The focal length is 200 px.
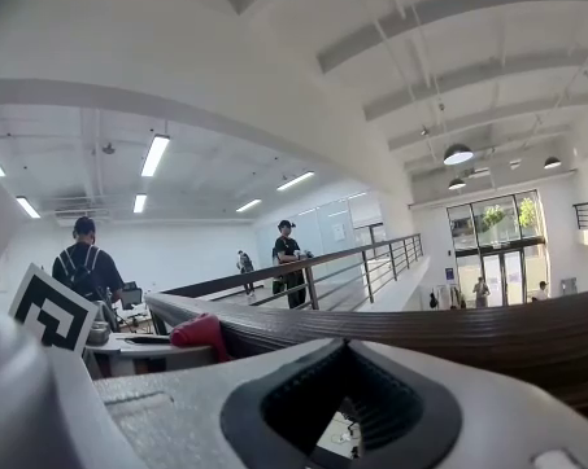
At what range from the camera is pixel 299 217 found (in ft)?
20.009

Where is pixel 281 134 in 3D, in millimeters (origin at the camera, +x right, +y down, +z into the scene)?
(-147, -917, 1733)

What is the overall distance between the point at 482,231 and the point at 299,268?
6.806 metres

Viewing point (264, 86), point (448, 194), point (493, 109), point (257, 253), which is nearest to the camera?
point (264, 86)

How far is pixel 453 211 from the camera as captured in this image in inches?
207.77

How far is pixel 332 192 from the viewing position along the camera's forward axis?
533.9 cm

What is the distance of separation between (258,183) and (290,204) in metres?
1.182

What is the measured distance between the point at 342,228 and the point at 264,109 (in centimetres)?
396.1

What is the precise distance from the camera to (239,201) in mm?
6898

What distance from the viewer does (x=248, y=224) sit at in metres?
7.300

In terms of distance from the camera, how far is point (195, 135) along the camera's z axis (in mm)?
3593

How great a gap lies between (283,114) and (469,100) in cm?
388.2

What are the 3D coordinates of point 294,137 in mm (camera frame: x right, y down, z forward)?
(-29, -943, 1848)

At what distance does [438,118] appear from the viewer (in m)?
3.234

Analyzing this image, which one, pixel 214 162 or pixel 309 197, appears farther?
pixel 309 197

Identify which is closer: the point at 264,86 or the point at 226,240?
the point at 264,86

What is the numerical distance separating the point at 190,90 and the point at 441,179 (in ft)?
22.760

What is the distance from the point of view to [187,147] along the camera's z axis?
388.0 centimetres

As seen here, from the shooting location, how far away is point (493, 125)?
9.471ft

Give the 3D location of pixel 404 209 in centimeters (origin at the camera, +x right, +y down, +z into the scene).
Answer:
(349.5, -86.4, 558.7)

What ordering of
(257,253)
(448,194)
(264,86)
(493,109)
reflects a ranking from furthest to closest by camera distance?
(257,253) → (448,194) → (493,109) → (264,86)

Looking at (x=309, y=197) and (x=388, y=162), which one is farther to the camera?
(x=309, y=197)

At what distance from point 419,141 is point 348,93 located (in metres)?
2.324
